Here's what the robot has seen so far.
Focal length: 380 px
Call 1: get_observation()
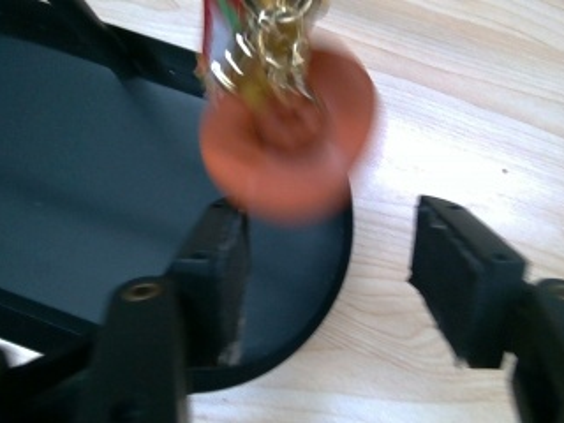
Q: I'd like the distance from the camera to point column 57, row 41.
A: 8.6 in
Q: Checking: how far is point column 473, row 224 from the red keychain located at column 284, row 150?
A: 1.9 in
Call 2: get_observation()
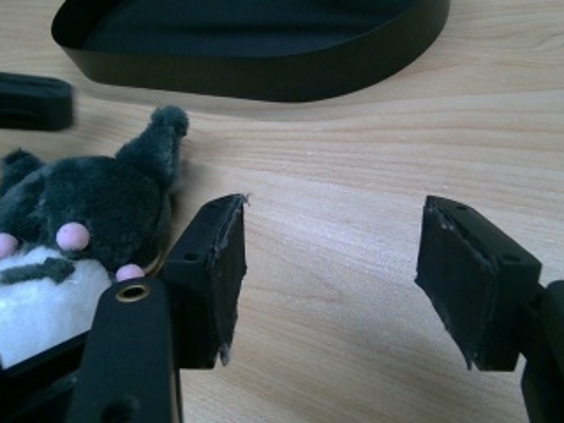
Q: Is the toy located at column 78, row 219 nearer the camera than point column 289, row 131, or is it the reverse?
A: the toy located at column 78, row 219
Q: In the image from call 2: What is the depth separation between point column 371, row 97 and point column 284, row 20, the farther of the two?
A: 2.4 in
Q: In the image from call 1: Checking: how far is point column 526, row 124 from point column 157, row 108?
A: 8.1 in
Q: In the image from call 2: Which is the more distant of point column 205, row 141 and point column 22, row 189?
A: point column 205, row 141
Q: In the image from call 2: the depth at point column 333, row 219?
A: 6.3 in
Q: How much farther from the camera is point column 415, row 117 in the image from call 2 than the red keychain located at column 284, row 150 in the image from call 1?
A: 3.5 in
